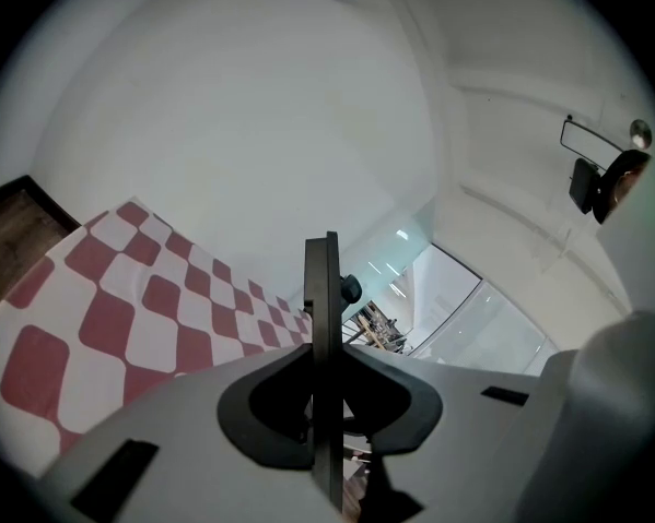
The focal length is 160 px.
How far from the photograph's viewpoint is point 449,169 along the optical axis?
181.9 cm

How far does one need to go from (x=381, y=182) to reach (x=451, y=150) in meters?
1.48

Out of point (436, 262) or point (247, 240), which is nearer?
point (247, 240)

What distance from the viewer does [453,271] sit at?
208.3 cm

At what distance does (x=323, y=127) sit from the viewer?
810 mm

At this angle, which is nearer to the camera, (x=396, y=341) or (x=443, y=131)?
(x=443, y=131)

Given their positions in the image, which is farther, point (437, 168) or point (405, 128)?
point (437, 168)

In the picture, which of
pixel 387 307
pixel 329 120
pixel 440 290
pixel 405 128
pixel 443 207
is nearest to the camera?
pixel 329 120

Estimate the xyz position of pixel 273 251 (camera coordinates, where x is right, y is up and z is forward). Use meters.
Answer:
(-0.385, 0.071, 1.151)

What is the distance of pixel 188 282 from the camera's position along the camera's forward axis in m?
0.29

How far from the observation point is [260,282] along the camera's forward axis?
1.24m

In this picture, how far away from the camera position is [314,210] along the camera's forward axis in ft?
3.66

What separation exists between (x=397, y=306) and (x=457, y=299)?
1798mm

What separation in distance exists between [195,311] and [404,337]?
10.136 ft

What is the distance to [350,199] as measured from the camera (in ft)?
3.93

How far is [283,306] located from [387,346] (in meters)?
2.56

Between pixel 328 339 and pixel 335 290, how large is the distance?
0.03m

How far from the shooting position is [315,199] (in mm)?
1074

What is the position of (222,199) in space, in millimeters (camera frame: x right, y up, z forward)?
(-584, 349, 797)

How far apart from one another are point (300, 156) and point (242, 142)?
0.33 metres

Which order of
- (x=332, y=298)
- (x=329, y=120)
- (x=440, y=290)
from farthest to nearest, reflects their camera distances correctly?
(x=440, y=290), (x=329, y=120), (x=332, y=298)

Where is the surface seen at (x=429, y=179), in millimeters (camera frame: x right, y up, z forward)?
(1055, 853, 1457)

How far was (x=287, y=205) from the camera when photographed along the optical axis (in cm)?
100.7
